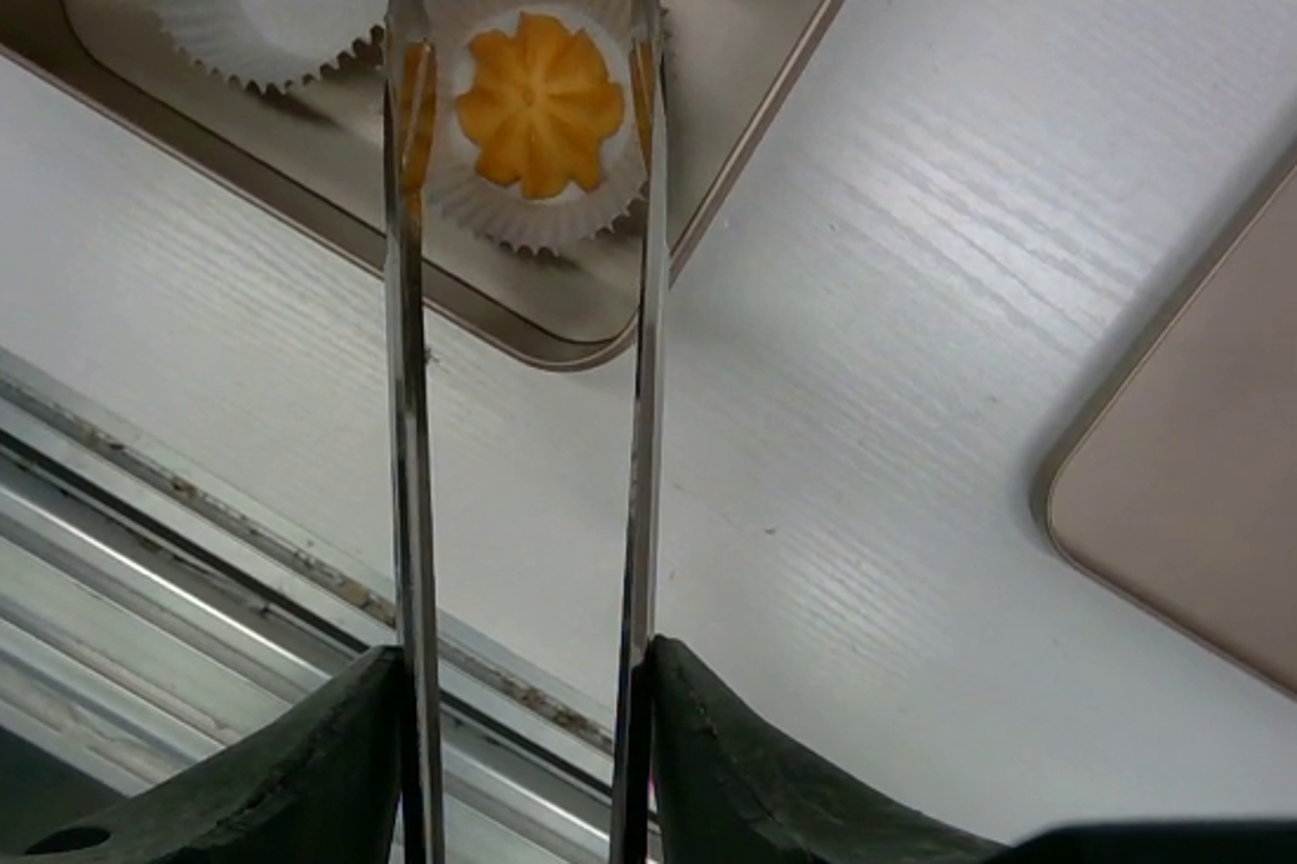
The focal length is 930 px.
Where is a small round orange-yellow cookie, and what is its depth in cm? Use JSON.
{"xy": [542, 107], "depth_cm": 23.4}
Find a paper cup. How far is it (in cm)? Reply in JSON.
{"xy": [260, 29], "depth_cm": 23.7}
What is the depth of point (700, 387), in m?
0.264
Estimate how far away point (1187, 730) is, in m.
0.279
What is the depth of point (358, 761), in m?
0.096
